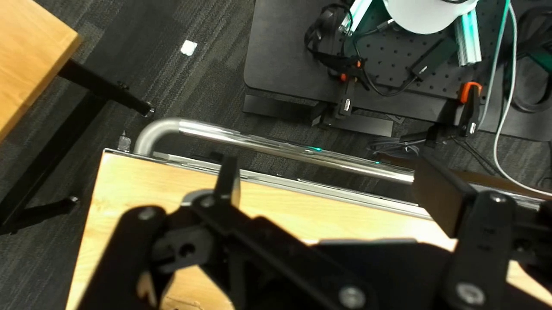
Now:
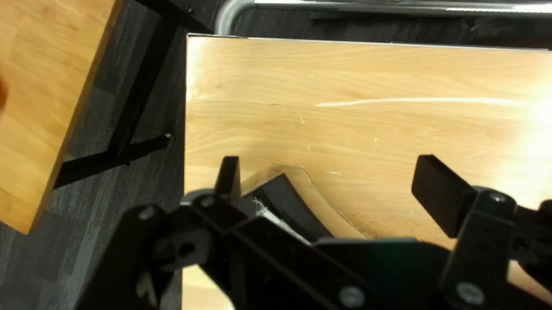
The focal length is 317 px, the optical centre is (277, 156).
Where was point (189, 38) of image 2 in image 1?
[104, 154]
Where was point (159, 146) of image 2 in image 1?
[60, 211]
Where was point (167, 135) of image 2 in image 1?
[73, 199]
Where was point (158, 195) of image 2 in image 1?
[47, 266]
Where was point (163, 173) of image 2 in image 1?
[58, 240]
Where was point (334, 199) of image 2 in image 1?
out of view
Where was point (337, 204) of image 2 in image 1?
out of view
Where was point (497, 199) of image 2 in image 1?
on the gripper
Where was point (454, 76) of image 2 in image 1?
[343, 226]
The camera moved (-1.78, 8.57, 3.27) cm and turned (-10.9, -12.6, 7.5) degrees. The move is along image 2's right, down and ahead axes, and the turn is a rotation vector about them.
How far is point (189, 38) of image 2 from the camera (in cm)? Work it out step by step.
In image 1: (104, 154)
Lens distortion: small
Without the rotation = (104, 154) rotated by (10.9, 12.6, -7.5) degrees = (182, 112)
Disparity in y = 112 - 38 = 74 px
Pixels from centre = 112 - 156 = -44 px
Depth = (focal length × move down - pixels from centre × move ahead) / disparity = (317 × 8.57 - (-44) × 3.27) / 74 = (2716.69 - (-143.88)) / 74 = 2860.57 / 74 = 38.7 cm
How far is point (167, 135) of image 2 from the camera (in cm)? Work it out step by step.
In image 1: (73, 199)
Lens distortion: small
Without the rotation = (73, 199) rotated by (10.9, 12.6, -7.5) degrees = (165, 156)
Disparity in y = 156 - 135 = 21 px
Pixels from centre = 156 - 156 = 0 px
Depth = (focal length × move down - pixels from centre × move ahead) / disparity = (317 × 8.57 - 0 × 3.27) / 21 = (2716.69 - 0) / 21 = 2716.69 / 21 = 129.4 cm
